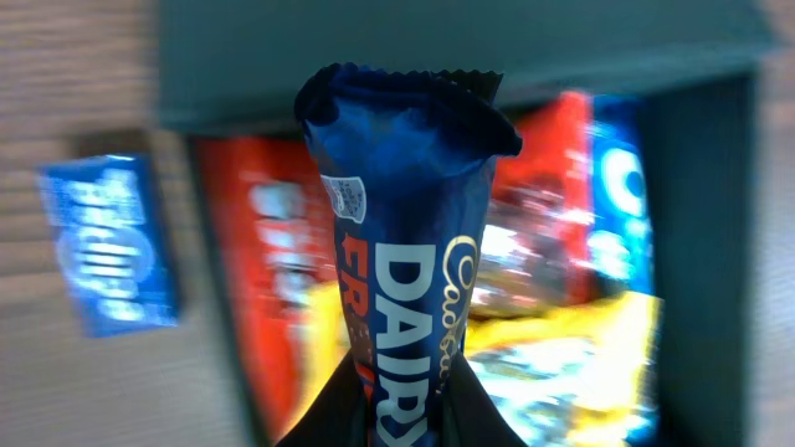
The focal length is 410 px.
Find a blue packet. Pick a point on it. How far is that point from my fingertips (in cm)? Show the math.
Where the fingertips would meet: pixel (396, 366), depth ~ 9.5 cm
Blue packet: pixel (97, 190), depth ~ 16.4 cm
Forward = object depth - fingertip depth = 16.4 - 9.5 = 6.9 cm
Right of the fingertips ~ -12.4 cm
Down from the fingertips ~ -4.7 cm
Distance = sqrt(forward**2 + right**2 + down**2) = sqrt(6.9**2 + (-12.4)**2 + (-4.7)**2) = 14.9 cm
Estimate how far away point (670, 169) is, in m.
0.17
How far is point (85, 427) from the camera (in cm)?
20.2
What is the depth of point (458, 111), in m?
0.06
